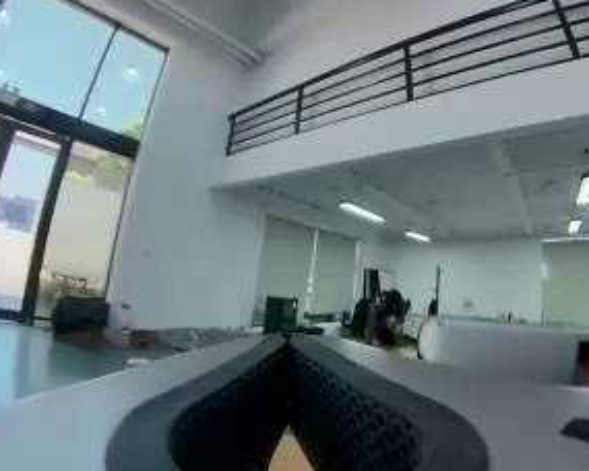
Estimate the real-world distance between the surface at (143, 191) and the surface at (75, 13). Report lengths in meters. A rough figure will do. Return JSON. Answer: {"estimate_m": 2.67}
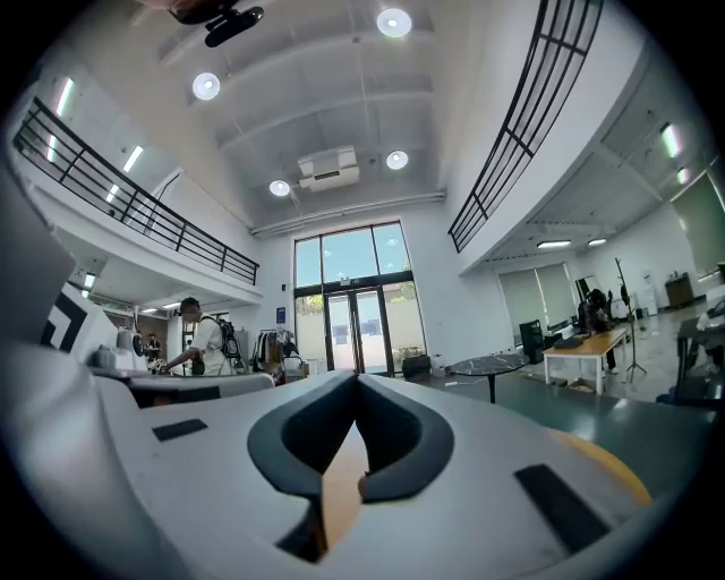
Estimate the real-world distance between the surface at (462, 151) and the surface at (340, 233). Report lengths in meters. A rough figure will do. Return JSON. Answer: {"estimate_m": 3.72}
